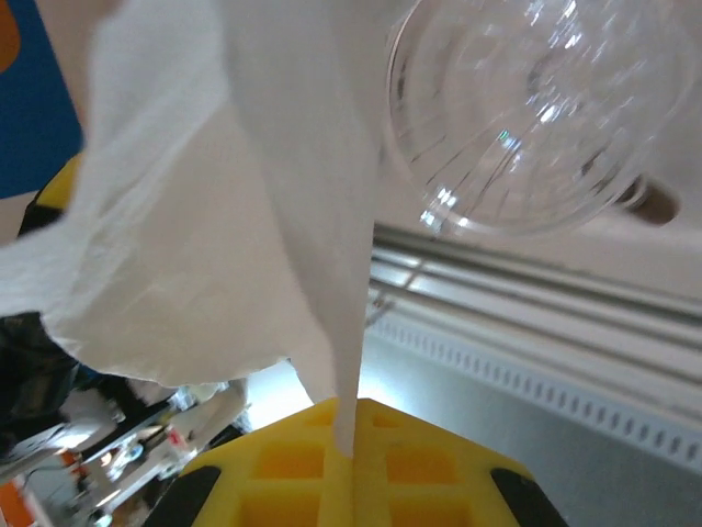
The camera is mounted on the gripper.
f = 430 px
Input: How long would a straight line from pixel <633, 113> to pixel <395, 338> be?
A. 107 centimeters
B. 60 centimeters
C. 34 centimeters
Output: C. 34 centimeters
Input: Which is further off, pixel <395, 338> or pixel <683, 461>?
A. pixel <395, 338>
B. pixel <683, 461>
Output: A. pixel <395, 338>
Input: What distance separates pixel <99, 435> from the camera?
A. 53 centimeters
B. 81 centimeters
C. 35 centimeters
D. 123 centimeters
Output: A. 53 centimeters
